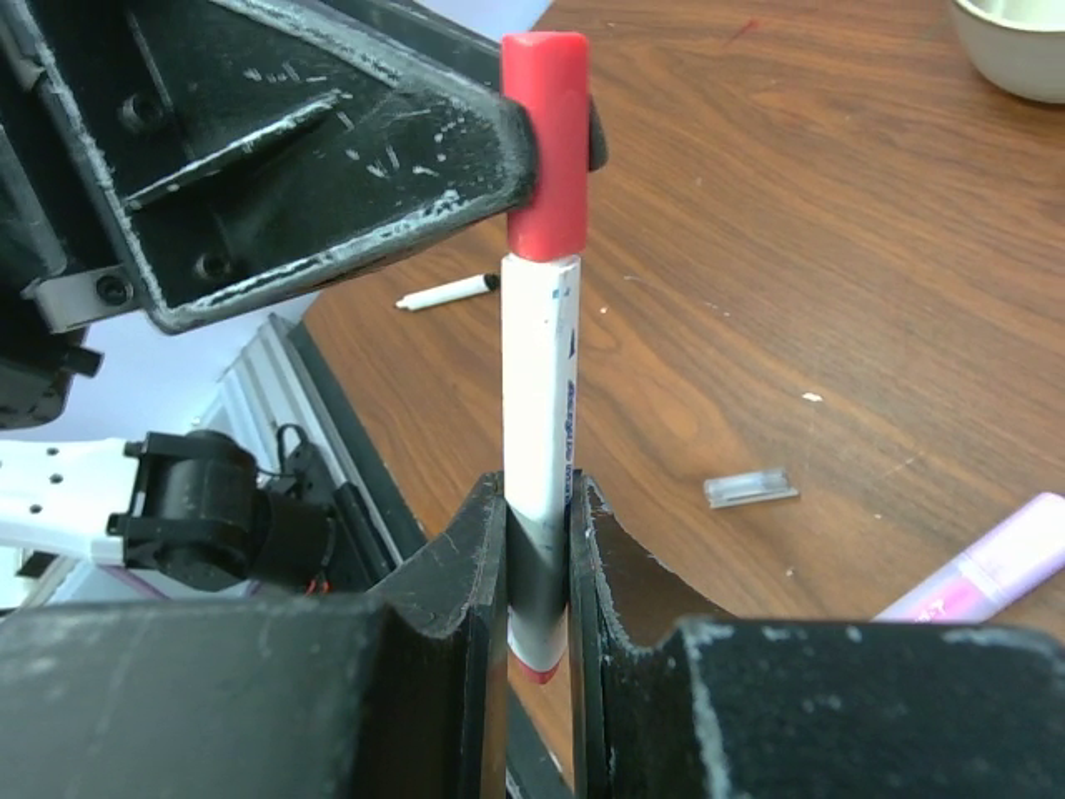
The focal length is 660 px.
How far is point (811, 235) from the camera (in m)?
0.36
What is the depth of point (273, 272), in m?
0.11
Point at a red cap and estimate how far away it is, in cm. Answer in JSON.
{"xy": [546, 142], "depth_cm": 8.9}
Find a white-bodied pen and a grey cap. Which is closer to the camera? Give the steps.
White-bodied pen: at (541, 383), depth ≈ 10.6 cm
Grey cap: at (749, 488), depth ≈ 32.6 cm
Comparison: 10.6 < 32.6
Closer to the camera: white-bodied pen
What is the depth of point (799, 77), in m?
0.41
